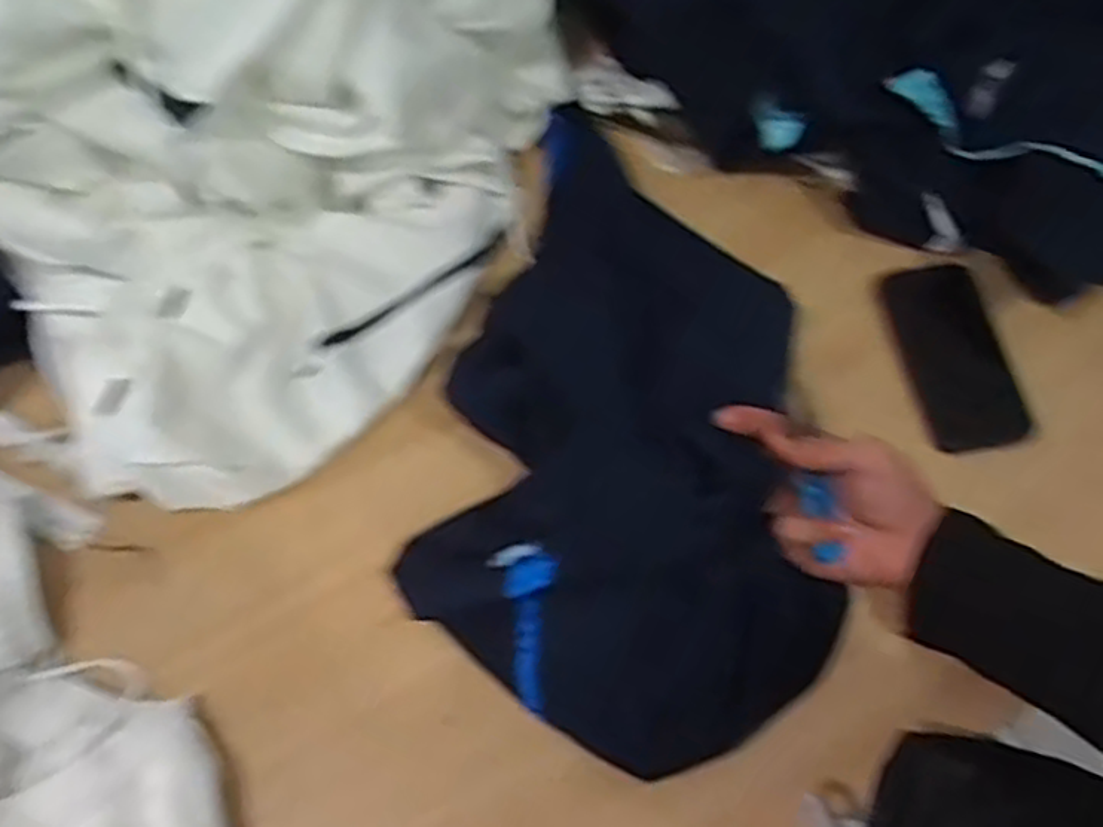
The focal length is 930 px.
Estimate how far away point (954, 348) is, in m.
0.688
